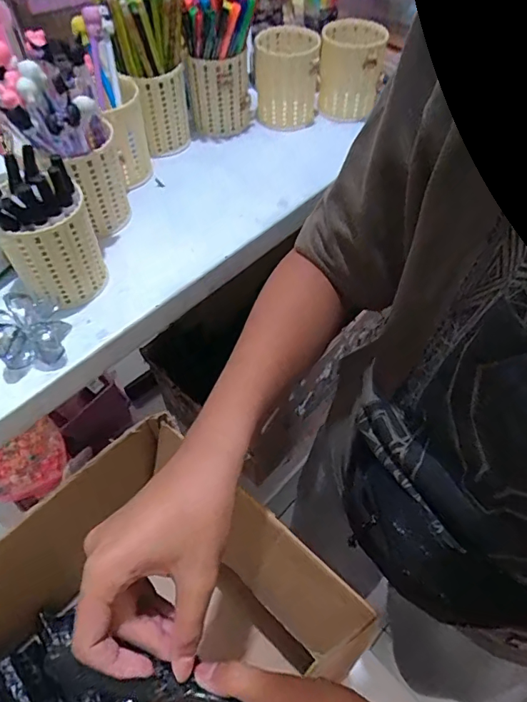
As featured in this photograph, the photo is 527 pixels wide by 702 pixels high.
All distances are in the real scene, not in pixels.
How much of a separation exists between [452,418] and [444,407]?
10mm

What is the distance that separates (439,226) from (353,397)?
10.64 inches

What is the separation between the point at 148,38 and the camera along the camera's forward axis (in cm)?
53.7

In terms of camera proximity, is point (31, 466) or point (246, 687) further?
point (31, 466)

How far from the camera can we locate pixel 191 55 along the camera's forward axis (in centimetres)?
58.2

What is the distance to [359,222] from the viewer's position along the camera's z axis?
40.6 cm

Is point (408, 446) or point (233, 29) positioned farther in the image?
point (233, 29)

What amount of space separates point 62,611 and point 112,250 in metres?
0.481

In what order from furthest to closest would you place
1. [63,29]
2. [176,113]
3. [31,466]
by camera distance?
[63,29], [31,466], [176,113]

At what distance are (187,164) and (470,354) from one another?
1.488 feet

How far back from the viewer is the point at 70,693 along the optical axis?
57.5cm

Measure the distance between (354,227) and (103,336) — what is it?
25.4 cm

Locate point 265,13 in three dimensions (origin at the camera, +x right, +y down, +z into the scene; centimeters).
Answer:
(0.3, -45.9, 65.4)

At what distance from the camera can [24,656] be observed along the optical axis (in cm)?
57.3

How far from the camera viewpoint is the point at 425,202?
0.333 metres

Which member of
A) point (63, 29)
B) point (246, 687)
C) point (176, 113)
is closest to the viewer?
point (246, 687)

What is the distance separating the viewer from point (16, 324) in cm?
42.9

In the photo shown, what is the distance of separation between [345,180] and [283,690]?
37.8 centimetres

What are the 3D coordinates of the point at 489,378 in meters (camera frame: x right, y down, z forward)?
(0.160, 0.020, 0.341)

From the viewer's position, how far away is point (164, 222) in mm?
567

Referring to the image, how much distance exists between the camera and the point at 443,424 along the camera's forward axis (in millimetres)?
398

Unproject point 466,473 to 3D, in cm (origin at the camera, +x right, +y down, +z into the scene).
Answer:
(16.6, 10.0, 39.3)

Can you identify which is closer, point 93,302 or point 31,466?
point 93,302
